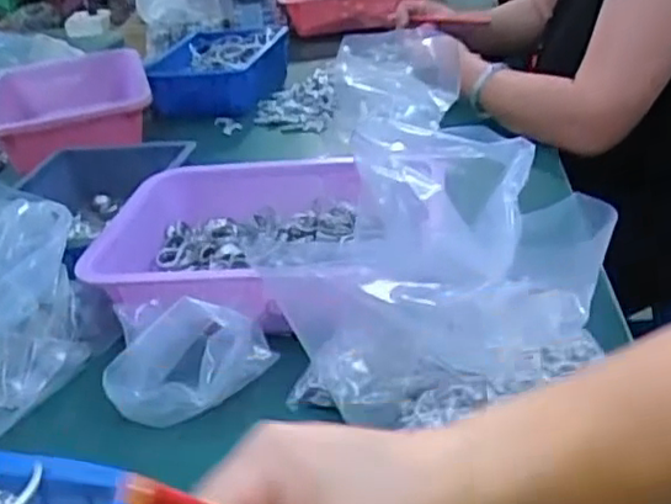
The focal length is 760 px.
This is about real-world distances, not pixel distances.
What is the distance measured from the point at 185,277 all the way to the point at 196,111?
0.646m

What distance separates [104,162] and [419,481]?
730mm

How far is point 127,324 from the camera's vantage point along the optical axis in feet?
2.036

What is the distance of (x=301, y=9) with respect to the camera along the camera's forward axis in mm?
1363

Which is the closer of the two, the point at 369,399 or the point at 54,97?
the point at 369,399

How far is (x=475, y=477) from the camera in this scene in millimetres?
276

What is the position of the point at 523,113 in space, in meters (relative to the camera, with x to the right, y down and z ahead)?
(0.223, -0.163, 0.908)

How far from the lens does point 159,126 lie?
1.192m

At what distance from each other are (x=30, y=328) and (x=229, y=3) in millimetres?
832

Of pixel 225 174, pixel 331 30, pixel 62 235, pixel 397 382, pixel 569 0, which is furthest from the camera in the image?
pixel 331 30

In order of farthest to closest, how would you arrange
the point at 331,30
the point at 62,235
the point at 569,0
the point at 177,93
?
the point at 331,30 → the point at 177,93 → the point at 569,0 → the point at 62,235

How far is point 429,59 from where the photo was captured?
34.30 inches

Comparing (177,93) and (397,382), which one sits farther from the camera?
(177,93)

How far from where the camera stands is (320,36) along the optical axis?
1404mm

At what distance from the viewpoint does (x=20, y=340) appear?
639 millimetres

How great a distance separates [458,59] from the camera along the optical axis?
94.6cm

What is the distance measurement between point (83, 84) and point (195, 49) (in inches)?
7.82

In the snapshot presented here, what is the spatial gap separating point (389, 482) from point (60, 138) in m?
0.873

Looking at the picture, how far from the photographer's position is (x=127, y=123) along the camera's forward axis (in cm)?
101.7

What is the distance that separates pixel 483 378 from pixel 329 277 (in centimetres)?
14.1

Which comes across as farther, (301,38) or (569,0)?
(301,38)

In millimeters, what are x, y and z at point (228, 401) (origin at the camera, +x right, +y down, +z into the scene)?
(-83, 116, 589)

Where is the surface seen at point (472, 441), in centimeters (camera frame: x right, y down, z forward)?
(5.1, 7.0, 28.0)
